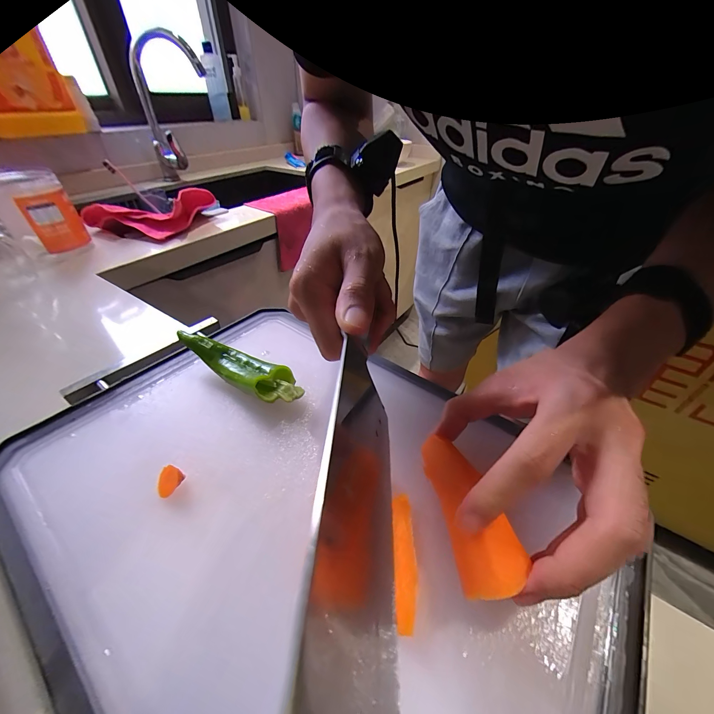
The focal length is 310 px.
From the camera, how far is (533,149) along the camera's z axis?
0.24 metres

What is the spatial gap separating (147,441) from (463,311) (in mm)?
501

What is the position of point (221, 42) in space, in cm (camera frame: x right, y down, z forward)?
(-45.3, -104.8, 102.7)

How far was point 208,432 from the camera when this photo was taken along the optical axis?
0.23m

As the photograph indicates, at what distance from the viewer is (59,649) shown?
0.467 feet

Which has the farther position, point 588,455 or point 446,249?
point 446,249

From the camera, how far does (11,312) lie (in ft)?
1.43

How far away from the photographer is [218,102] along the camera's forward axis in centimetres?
105.7

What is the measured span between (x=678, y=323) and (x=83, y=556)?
40.1cm

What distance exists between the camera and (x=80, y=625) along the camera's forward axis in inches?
5.86

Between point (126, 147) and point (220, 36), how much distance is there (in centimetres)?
52.5

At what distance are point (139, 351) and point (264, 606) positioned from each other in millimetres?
1399

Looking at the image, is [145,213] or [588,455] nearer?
[588,455]

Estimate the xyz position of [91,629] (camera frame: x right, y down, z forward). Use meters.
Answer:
(-0.128, 0.131, 0.149)

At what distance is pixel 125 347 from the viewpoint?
47.06 inches

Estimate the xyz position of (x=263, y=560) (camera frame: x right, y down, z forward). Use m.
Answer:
(-0.053, 0.114, 0.173)

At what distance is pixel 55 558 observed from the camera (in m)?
0.17

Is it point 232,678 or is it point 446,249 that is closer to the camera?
point 232,678

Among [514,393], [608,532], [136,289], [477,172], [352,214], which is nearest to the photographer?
[608,532]

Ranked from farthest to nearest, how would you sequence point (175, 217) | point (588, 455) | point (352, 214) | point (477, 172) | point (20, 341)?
1. point (175, 217)
2. point (20, 341)
3. point (477, 172)
4. point (352, 214)
5. point (588, 455)

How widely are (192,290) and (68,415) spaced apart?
1.474ft

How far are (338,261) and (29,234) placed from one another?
24.32 inches

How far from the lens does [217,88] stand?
1045 mm
